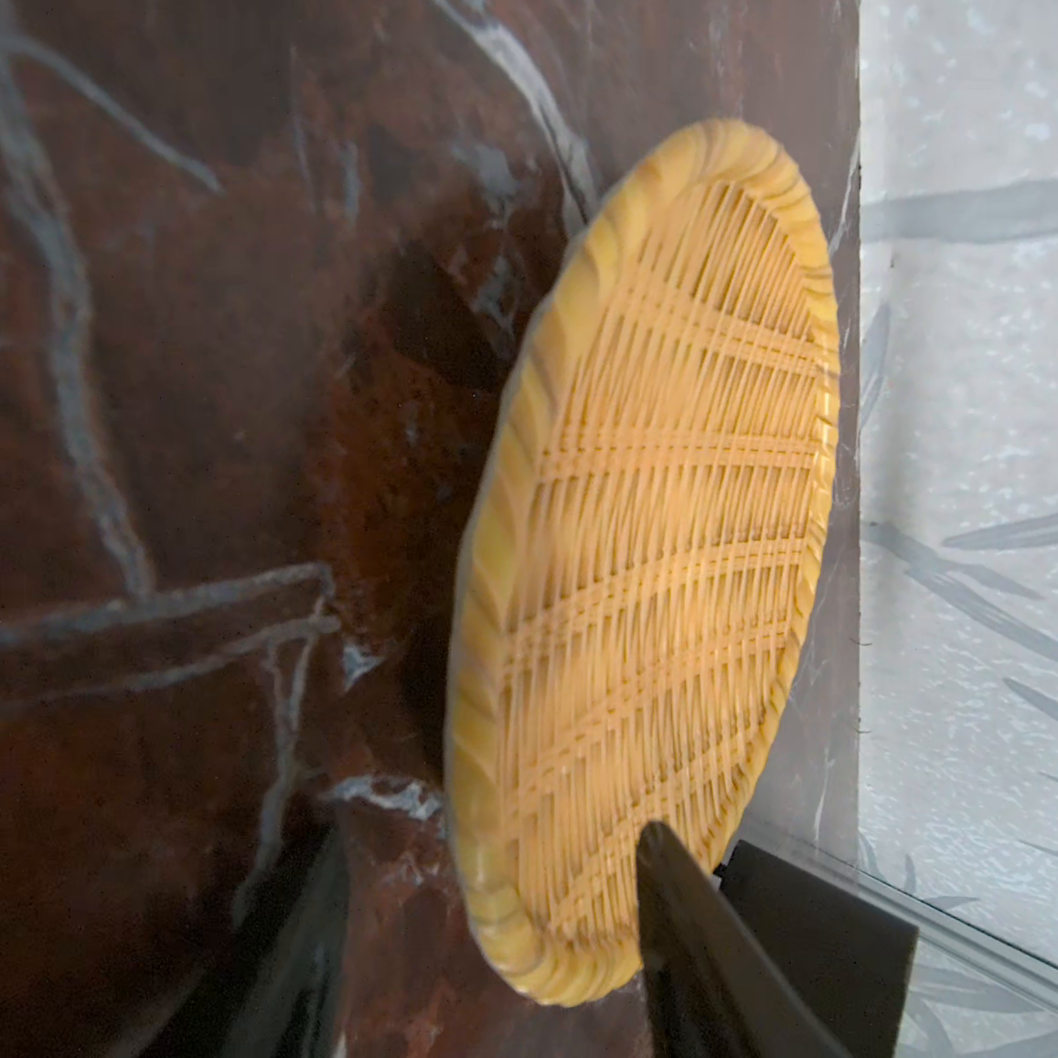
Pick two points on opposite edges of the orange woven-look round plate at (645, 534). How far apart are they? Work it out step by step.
True size ~ 15.4 cm
Opposite edges: (521, 990), (762, 132)
Size in pixels = sqrt((762 - 521)**2 + (990 - 132)**2) = 891 px
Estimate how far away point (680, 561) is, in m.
0.16
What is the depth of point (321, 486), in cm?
8.6
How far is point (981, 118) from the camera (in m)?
0.26
